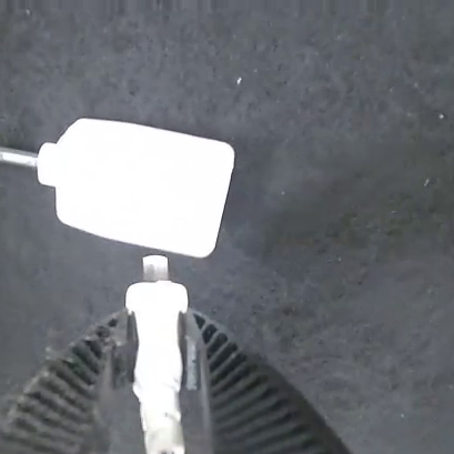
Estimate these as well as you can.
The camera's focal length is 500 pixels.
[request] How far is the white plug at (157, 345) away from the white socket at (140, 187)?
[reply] approx. 1.8 inches
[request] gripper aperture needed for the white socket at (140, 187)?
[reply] approx. 1.4 inches
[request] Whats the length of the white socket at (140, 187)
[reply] approx. 2.3 inches
